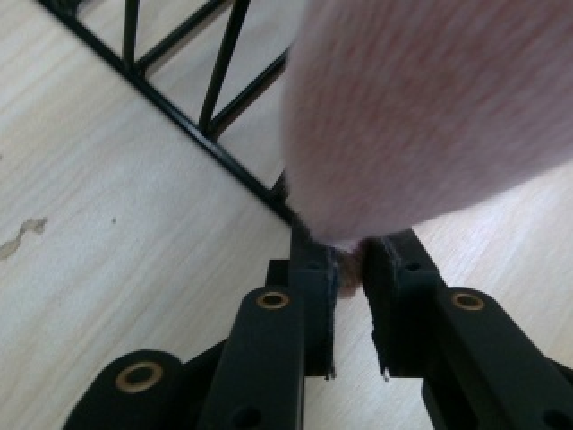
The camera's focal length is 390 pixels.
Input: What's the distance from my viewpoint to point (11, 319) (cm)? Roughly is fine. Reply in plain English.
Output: The camera is separated from point (11, 319) by 12 cm.
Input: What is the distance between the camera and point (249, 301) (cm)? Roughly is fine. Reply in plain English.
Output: Looking through the camera, point (249, 301) is about 7 cm away.
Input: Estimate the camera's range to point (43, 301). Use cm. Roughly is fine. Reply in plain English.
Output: Point (43, 301) has a depth from the camera of 12 cm.
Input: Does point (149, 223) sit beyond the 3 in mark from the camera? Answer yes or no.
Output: Yes
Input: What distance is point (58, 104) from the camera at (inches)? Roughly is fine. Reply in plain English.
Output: Seen from the camera, point (58, 104) lies at a depth of 5 in.
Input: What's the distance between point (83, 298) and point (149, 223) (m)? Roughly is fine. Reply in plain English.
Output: The straight-line distance between point (83, 298) and point (149, 223) is 0.03 m.
